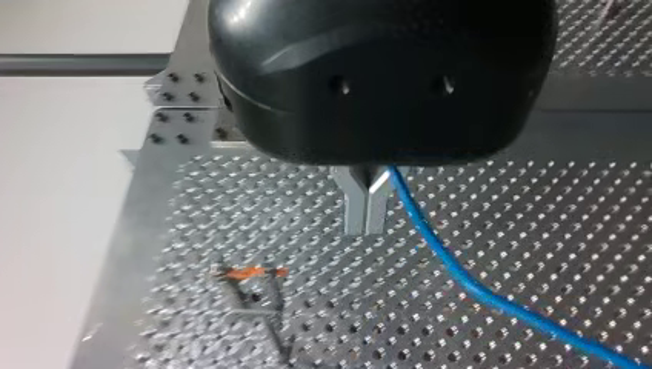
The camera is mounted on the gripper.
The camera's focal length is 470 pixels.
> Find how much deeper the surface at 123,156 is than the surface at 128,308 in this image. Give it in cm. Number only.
10.7
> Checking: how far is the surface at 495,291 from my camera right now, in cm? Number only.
40.1
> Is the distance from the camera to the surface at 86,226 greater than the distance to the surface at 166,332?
Yes
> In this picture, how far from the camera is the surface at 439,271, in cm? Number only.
41.4
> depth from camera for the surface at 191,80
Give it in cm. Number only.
54.8
